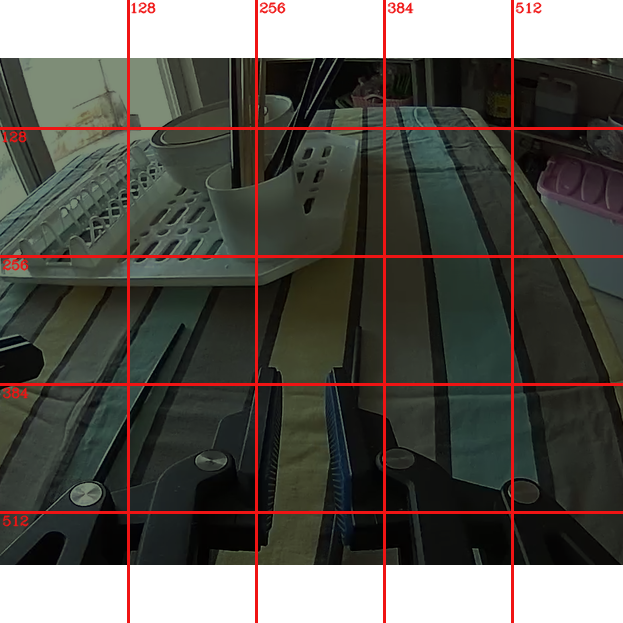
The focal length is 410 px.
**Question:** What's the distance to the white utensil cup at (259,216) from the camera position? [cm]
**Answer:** 27.8

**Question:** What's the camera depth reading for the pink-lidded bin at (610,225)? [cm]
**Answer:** 96.3

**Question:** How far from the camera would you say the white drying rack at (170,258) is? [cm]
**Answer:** 33.2

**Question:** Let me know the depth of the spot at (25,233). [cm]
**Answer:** 41.1

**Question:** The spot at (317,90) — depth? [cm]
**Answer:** 26.1

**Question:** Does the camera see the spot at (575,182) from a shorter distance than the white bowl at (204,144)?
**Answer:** no

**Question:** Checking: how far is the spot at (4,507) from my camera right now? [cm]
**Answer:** 17.4

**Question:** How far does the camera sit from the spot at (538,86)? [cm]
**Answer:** 113.4

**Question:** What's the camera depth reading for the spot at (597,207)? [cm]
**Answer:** 97.0

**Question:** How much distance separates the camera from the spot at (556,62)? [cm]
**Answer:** 82.7

